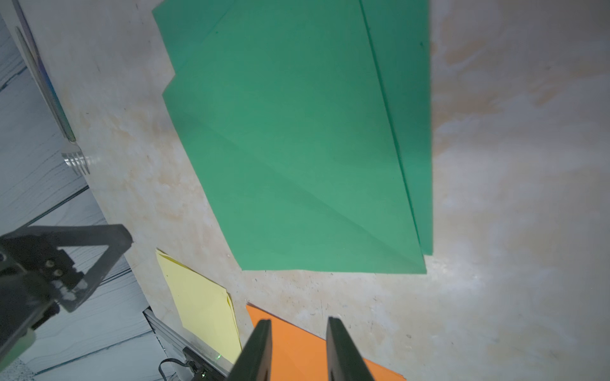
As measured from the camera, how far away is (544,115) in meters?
0.086

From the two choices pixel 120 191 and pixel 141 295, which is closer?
pixel 120 191

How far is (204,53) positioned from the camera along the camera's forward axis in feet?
0.539

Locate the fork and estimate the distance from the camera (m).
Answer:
(77, 161), 0.401 m

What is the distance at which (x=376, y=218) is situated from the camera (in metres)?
0.142

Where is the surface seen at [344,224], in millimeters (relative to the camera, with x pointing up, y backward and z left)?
(-17, -157, -32)

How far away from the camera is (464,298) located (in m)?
0.132

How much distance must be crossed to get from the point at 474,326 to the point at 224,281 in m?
0.274

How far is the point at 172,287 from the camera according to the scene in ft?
1.414

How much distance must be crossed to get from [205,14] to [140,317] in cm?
73.4

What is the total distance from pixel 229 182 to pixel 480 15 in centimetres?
19.5

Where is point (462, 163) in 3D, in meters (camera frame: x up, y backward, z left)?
(0.017, -0.107, -0.080)

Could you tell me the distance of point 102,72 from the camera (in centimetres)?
25.6

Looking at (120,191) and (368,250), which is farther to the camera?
(120,191)

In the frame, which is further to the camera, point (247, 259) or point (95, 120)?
point (95, 120)

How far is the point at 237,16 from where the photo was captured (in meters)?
0.139

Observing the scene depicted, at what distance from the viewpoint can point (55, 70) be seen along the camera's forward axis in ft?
1.062

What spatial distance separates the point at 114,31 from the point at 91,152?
0.857 feet
